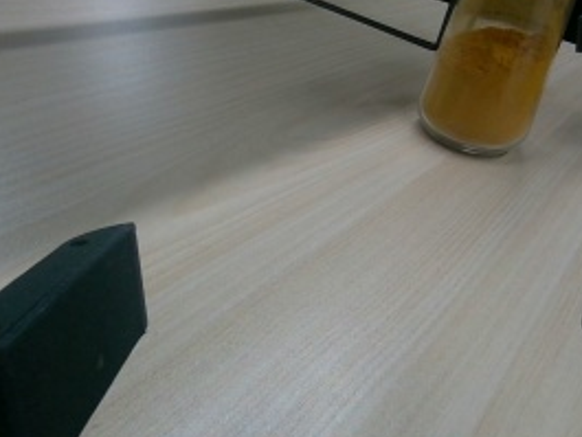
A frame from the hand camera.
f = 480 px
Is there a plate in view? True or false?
false
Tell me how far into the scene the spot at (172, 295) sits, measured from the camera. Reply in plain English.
It's about 19.7 cm away.
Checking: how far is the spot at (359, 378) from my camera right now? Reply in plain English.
17.4 cm or so.
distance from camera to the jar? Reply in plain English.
Approximately 29.7 cm.
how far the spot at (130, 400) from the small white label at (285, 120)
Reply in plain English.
I don't see any small white label in this image.
